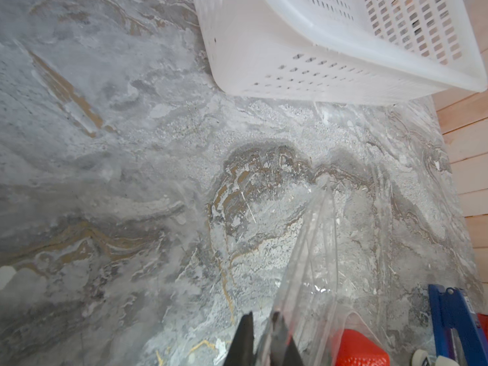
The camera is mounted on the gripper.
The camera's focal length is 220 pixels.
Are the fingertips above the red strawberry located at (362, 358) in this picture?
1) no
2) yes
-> 2
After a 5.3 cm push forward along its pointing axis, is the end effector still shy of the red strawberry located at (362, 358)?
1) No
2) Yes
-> 1
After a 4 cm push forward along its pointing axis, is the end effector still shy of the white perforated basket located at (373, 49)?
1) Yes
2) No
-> 1
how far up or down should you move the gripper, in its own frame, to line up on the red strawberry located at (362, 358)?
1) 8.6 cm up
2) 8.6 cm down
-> 2
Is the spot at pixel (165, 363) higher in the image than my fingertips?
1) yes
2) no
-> 2
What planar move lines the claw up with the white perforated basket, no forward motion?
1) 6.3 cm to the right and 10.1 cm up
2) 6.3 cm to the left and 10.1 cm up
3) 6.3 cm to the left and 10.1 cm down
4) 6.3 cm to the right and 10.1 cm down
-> 1
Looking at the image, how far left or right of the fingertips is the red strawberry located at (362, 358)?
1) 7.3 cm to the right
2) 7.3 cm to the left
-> 1
